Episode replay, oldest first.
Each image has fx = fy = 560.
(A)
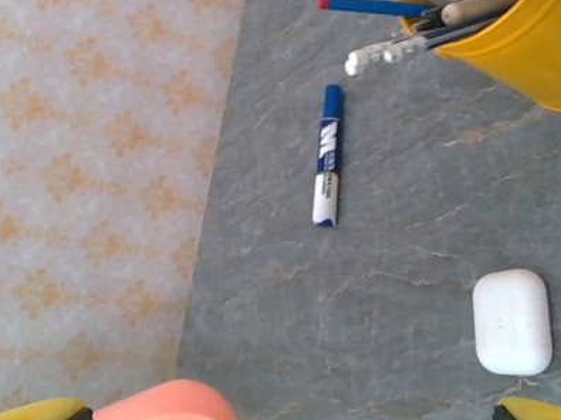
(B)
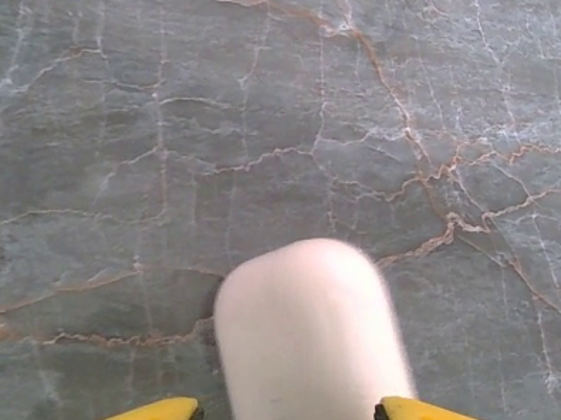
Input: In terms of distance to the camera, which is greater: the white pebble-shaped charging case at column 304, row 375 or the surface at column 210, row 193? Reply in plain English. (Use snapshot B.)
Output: The surface at column 210, row 193 is more distant.
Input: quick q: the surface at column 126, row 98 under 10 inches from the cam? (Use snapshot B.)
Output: Yes
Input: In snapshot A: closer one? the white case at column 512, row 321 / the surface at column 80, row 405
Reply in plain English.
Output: the surface at column 80, row 405
